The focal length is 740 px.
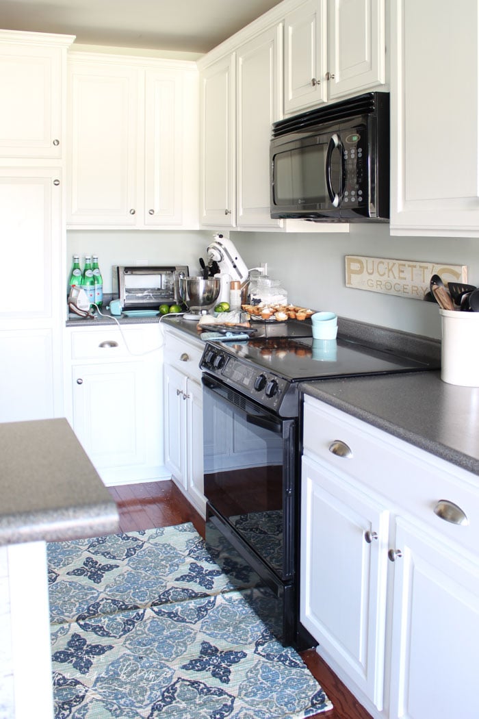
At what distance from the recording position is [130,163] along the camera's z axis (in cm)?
400

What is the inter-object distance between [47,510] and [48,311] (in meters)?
2.77

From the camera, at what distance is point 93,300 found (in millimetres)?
4090

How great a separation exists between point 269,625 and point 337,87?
188 centimetres

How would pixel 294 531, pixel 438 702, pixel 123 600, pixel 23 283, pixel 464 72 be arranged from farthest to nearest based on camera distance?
pixel 23 283, pixel 123 600, pixel 294 531, pixel 464 72, pixel 438 702

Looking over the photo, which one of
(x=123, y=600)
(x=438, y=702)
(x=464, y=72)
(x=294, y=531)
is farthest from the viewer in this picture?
(x=123, y=600)

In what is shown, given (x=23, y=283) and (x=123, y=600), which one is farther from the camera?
(x=23, y=283)

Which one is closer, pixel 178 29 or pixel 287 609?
pixel 287 609

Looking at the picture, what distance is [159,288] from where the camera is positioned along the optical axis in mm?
4301

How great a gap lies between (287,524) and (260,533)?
0.71ft

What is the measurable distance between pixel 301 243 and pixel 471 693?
2444 millimetres

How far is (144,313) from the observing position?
4062mm

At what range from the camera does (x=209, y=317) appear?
3.51 metres

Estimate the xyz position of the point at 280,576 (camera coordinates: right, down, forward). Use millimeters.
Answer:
(130, 693, 2355)

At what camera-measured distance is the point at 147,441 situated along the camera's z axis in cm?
400

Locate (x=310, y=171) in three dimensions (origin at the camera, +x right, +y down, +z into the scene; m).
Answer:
(0.26, -0.70, 2.73)

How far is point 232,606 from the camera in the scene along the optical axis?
8.82 feet

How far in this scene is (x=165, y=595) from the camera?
2783mm

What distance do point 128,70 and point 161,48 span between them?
501 millimetres

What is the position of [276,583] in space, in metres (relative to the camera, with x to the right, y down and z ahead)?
(0.12, 0.72, 2.38)

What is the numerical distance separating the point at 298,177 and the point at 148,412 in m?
1.66

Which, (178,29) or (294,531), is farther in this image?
(178,29)

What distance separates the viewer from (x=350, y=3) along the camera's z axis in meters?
2.47
